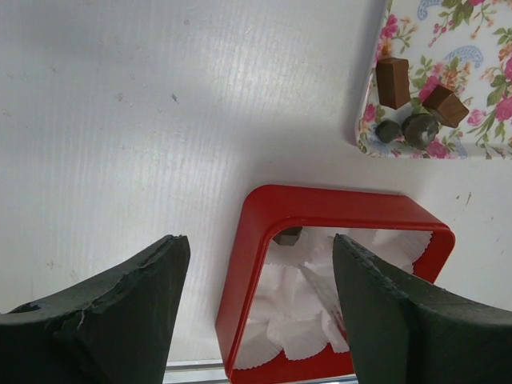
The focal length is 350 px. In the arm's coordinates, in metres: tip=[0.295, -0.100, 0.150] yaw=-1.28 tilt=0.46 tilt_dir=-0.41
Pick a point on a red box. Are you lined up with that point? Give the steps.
Red box: pixel (318, 198)
Going straight down, the gripper lands at: (206, 134)
Error right in the picture ~ 0.084 m
Error up in the picture ~ -0.055 m
Picture right, in the arm's axes = (cos(yaw), sin(yaw)) = (cos(-1.28), sin(-1.28)) = (0.287, -0.958)
Picture up, in the arm's axes = (-sin(yaw), cos(yaw)) = (0.958, 0.287)
Move = error right * picture right + error up * picture up = 0.084 * (0.287, -0.958) + (-0.055) * (0.958, 0.287) = (-0.029, -0.096) m
Target = tip + move = (0.295, -0.100) + (-0.029, -0.096) = (0.266, -0.196) m
Distance to move = sqrt((-0.029)**2 + (-0.096)**2) = 0.100 m
Lined up (within 0.02 m)? 0.100 >= 0.02, so no
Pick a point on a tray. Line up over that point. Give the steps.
Tray: pixel (494, 72)
Going straight down, the gripper lands at: (206, 134)
Error right in the picture ~ 0.250 m
Error up in the picture ~ 0.034 m
Picture right, in the arm's axes = (cos(yaw), sin(yaw)) = (cos(-1.28), sin(-1.28)) = (0.287, -0.958)
Picture up, in the arm's axes = (-sin(yaw), cos(yaw)) = (0.958, 0.287)
Move = error right * picture right + error up * picture up = 0.250 * (0.287, -0.958) + 0.034 * (0.958, 0.287) = (0.104, -0.230) m
Target = tip + move = (0.295, -0.100) + (0.104, -0.230) = (0.399, -0.330) m
Distance to move = sqrt(0.104**2 + (-0.230)**2) = 0.252 m
Already lined up (within 0.02 m)? 0.252 >= 0.02, so no
